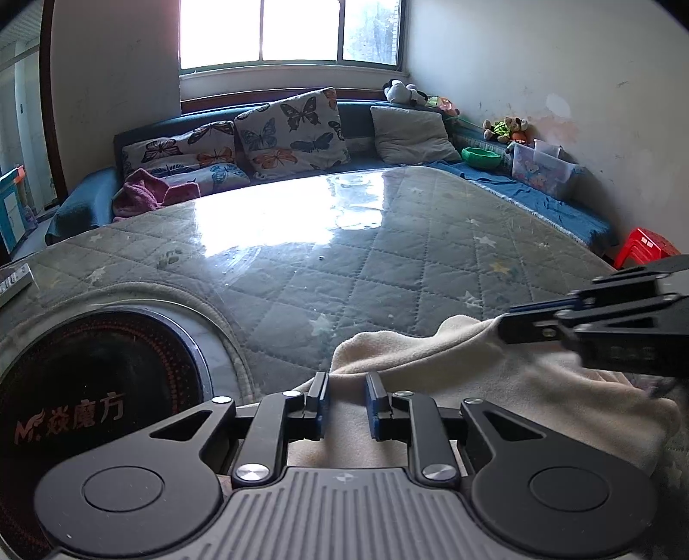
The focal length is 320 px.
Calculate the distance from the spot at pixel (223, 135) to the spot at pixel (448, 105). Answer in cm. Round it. 167
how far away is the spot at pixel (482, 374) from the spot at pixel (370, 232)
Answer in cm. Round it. 20
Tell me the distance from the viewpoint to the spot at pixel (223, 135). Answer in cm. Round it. 137
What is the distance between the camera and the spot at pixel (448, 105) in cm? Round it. 201
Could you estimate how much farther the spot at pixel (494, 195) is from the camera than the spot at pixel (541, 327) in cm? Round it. 32
